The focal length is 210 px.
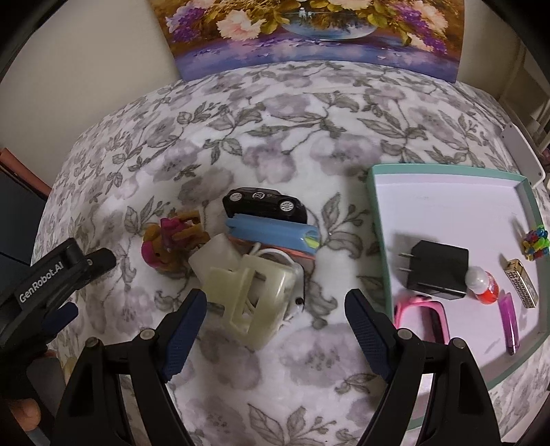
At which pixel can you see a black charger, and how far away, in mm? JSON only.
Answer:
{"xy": [438, 269], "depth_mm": 126}

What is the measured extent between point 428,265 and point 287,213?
0.12m

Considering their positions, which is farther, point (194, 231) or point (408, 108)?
point (408, 108)

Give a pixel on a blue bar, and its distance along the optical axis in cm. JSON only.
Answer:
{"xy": [271, 233], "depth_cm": 15.3}

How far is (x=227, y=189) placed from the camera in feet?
0.71

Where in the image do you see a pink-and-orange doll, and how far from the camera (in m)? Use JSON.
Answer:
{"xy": [171, 243], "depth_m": 0.161}

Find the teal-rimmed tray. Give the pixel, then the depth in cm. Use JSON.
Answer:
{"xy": [378, 219], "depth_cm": 15.3}

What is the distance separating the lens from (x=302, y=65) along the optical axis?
28.4cm

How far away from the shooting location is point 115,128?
345 millimetres

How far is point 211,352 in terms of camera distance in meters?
0.17

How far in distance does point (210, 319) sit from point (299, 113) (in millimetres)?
255

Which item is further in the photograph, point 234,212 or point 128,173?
point 128,173

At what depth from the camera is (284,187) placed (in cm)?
20.6

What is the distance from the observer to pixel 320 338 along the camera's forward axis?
0.15 m

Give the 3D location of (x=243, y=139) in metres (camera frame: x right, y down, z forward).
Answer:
(-0.036, -0.117, 0.235)

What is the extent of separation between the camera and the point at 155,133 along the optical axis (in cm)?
28.8

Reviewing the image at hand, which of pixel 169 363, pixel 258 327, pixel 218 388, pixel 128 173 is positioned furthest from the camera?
pixel 128 173

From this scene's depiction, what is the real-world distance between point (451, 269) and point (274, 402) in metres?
0.18

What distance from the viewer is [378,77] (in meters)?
0.25

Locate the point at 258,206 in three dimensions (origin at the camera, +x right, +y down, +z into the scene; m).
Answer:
(-0.012, -0.024, 0.168)

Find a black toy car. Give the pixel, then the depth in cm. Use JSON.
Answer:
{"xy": [263, 204], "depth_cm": 16.7}

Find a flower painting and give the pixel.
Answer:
(309, 31)

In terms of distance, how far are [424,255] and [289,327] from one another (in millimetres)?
123
